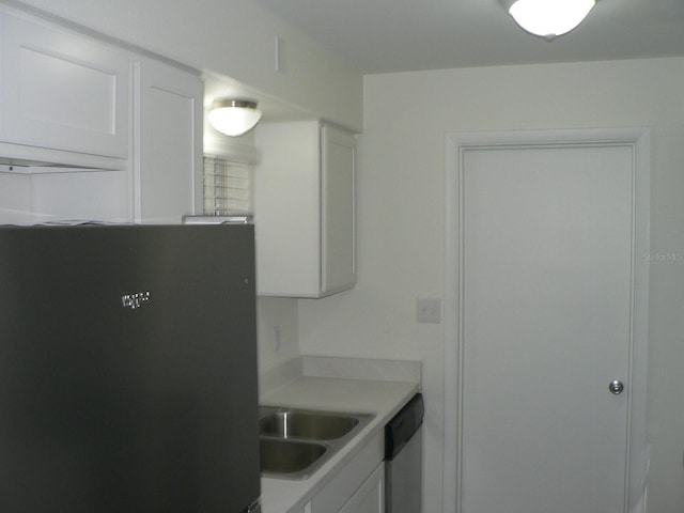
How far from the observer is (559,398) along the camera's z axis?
3.53 meters

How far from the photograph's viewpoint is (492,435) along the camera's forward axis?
11.9ft

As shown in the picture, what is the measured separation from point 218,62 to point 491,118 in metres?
1.71

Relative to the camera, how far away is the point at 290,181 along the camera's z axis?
3193mm

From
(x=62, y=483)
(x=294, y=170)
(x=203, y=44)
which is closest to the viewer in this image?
(x=62, y=483)

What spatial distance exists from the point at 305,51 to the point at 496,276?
1429 millimetres

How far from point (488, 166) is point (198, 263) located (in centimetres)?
261

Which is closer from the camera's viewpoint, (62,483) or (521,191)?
(62,483)

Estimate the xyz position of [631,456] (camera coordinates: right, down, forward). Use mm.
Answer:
(1324, 918, 3422)

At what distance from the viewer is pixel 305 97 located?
114 inches

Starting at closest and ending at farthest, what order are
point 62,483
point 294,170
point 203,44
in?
1. point 62,483
2. point 203,44
3. point 294,170

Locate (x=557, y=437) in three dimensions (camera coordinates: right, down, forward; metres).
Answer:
(1.02, 0.86, 3.54)

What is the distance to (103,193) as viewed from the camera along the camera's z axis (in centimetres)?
179

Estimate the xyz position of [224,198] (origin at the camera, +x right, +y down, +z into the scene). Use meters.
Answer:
(-0.48, -0.24, 3.04)

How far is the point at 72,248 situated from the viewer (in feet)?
2.92

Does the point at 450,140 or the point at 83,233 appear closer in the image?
the point at 83,233

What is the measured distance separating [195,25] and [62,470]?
1471 millimetres

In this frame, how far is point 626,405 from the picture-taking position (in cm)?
345

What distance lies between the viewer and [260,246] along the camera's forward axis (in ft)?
10.6

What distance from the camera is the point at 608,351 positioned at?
11.4 ft

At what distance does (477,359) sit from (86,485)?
2.88 m

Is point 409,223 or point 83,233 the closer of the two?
point 83,233

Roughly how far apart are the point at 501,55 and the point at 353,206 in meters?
0.98
